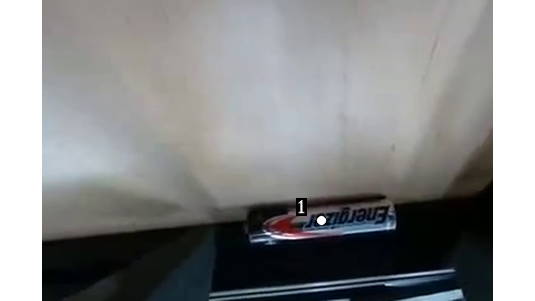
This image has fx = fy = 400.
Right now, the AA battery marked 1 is 9 mm from the gripper tips.
